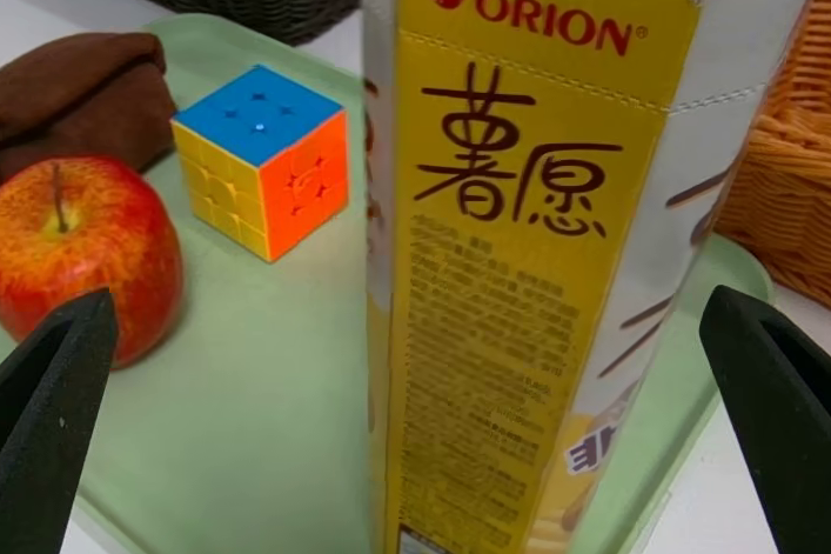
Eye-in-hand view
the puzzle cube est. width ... 84 mm.
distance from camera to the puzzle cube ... 321 mm.
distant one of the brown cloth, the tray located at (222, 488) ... The brown cloth.
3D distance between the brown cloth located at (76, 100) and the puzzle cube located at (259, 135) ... 93 mm.
